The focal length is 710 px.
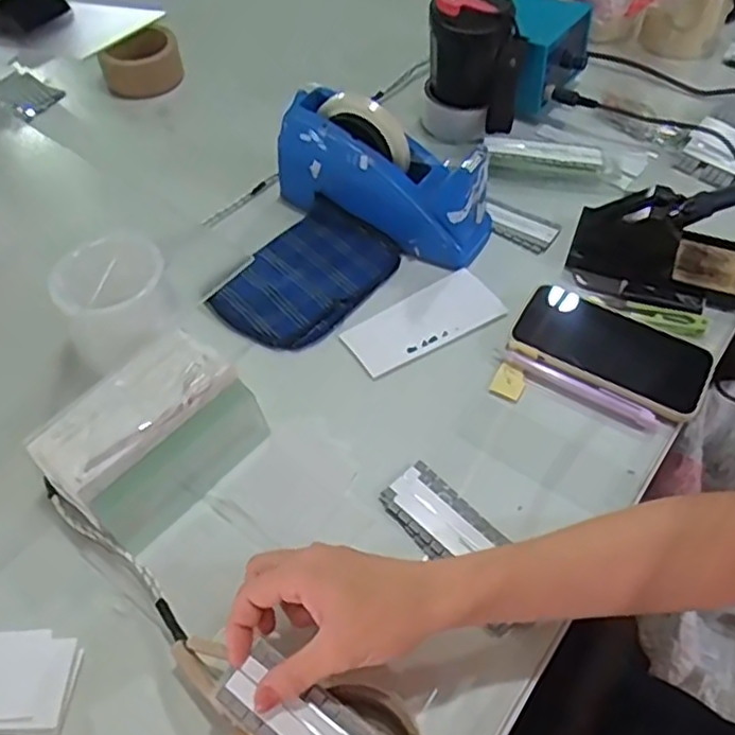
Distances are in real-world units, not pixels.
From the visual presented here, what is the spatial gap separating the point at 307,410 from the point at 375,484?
84 millimetres

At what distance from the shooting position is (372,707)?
416mm

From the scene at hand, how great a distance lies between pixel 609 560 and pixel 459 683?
0.13 meters

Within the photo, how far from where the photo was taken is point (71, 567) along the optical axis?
499 millimetres

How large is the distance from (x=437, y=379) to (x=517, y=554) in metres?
0.22

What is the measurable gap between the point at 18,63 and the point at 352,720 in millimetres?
901

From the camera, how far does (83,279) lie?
1.856 feet

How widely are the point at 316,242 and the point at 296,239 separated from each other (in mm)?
20

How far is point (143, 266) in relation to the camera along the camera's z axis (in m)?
0.56

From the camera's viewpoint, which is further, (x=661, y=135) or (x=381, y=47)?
(x=381, y=47)

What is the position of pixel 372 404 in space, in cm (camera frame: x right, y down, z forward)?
(0.4, 3.0, 58.3)

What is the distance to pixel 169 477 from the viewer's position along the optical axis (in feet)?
1.73

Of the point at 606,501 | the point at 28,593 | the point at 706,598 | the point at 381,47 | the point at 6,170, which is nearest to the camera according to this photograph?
the point at 706,598

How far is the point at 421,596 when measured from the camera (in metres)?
0.40

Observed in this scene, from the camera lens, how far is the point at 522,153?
2.473ft

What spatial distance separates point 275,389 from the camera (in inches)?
23.04

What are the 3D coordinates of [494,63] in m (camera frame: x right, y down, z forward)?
(0.128, -0.307, 0.713)

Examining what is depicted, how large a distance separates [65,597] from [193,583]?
88 mm

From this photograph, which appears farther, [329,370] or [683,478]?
[683,478]

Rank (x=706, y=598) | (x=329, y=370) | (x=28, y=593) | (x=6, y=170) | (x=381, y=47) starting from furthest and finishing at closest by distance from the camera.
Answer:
1. (x=381, y=47)
2. (x=6, y=170)
3. (x=329, y=370)
4. (x=28, y=593)
5. (x=706, y=598)

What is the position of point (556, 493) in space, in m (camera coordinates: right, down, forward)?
(0.143, 0.095, 0.537)

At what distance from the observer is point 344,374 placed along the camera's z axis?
1.966 feet
